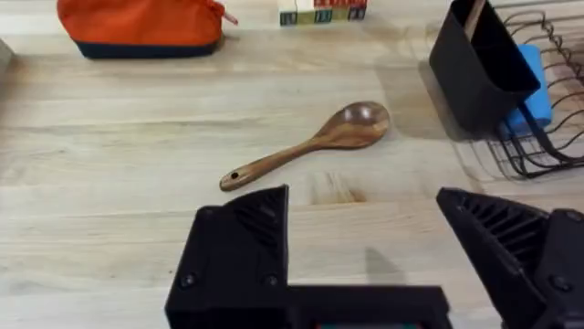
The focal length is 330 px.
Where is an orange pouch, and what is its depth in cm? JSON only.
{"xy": [119, 28], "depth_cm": 49.4}
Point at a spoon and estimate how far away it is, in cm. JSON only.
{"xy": [358, 126], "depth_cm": 48.4}
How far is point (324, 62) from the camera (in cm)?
54.2
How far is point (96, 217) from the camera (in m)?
0.423
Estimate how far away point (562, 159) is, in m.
0.417
